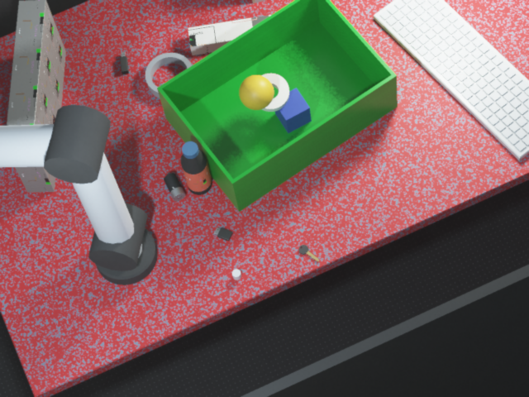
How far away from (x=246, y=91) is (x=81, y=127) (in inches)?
19.63

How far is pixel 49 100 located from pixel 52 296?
0.384 metres

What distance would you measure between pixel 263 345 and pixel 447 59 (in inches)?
34.48

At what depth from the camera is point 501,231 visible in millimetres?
3640

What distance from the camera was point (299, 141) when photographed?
2900 millimetres

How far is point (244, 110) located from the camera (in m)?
3.067

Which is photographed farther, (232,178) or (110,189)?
(232,178)

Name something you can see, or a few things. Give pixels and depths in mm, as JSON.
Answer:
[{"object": "battery", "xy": [174, 187], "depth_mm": 2978}, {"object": "plug", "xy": [223, 233], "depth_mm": 2945}]

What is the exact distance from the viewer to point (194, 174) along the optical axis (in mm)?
2916

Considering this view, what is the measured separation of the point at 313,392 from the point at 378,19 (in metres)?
0.807

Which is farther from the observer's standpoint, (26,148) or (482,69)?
(482,69)

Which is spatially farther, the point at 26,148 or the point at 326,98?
the point at 326,98

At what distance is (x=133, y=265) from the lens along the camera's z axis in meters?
2.851

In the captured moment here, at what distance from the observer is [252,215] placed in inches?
116.72

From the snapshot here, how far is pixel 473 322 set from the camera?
2813mm

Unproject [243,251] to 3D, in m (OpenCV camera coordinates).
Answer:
(-0.040, 0.100, 2.933)

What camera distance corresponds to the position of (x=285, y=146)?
2.888 m

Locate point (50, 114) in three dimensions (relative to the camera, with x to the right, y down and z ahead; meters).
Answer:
(-0.417, -0.164, 3.014)
